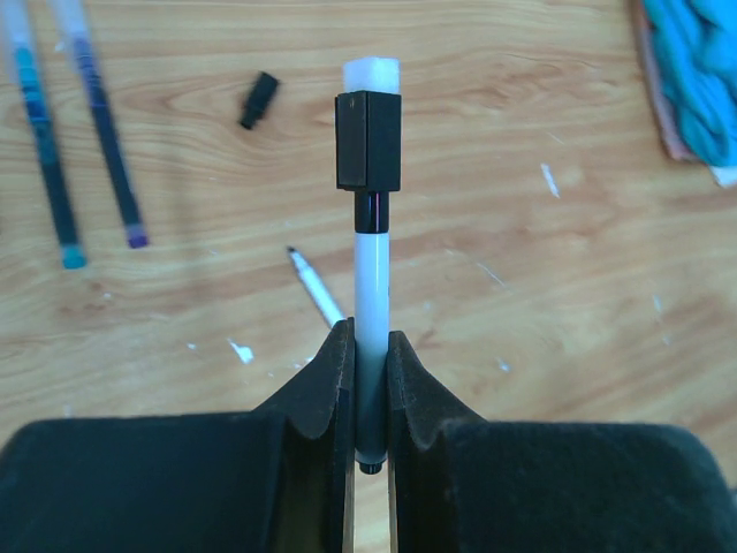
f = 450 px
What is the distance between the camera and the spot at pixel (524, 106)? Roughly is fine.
34 cm
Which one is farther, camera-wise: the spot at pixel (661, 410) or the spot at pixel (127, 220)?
The spot at pixel (661, 410)
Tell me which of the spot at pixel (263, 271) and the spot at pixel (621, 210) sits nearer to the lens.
The spot at pixel (263, 271)
